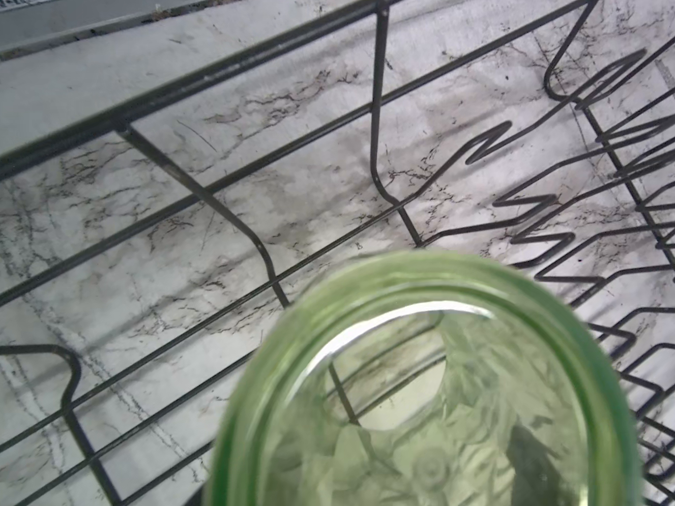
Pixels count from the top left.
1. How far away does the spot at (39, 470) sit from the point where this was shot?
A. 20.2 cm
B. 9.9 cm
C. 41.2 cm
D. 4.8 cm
A
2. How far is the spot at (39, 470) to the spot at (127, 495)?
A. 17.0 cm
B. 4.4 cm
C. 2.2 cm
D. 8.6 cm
B
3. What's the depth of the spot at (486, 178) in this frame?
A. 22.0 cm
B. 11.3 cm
A
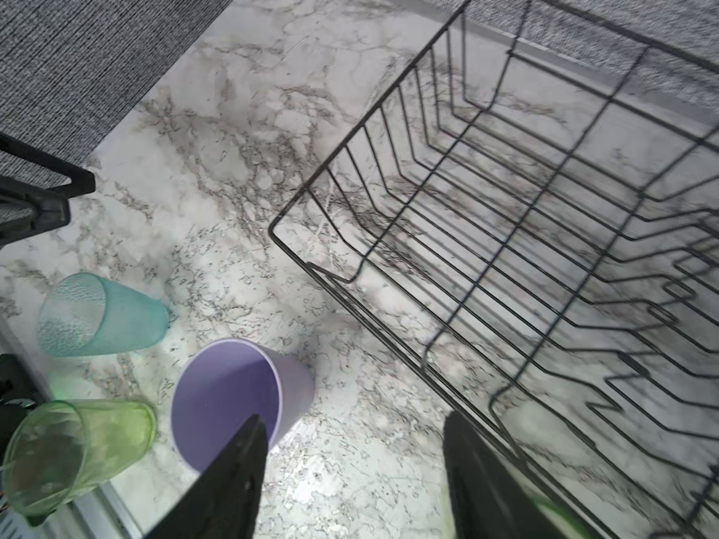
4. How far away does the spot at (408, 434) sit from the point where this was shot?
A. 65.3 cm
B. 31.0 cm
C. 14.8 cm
B
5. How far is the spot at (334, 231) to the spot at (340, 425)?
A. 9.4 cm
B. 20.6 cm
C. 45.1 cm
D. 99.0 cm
B
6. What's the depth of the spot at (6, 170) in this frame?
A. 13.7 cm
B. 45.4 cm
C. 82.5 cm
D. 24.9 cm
B
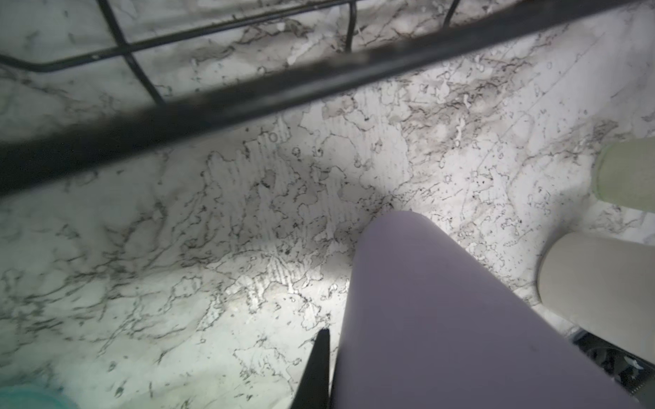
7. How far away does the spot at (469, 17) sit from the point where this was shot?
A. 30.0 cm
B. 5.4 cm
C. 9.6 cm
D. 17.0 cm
D
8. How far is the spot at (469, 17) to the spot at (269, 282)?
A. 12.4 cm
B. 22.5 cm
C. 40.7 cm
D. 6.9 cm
B
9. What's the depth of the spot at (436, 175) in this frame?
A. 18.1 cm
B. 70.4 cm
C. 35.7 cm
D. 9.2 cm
A
